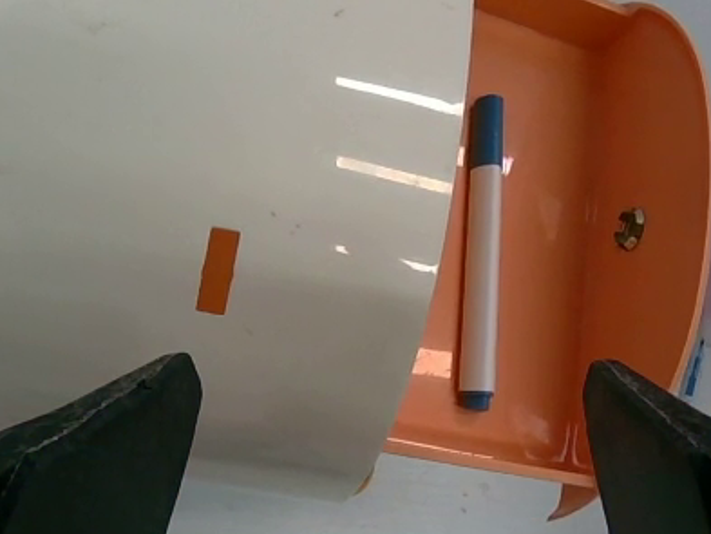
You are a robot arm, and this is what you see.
Which is at a greater distance from the camera, pixel x=357, y=64 or pixel x=641, y=339? pixel x=641, y=339
Which of pixel x=49, y=96 or pixel x=326, y=424 is the shorter distance from the camera? pixel x=49, y=96
Work out how much farther pixel x=646, y=31 lies from the camera than pixel x=290, y=408 does. 7.4 centimeters
9 centimeters: is pixel x=364, y=404 farther than that from the camera? yes
Let me check the distance from pixel x=290, y=408 to pixel x=646, y=31. 20.2 centimeters
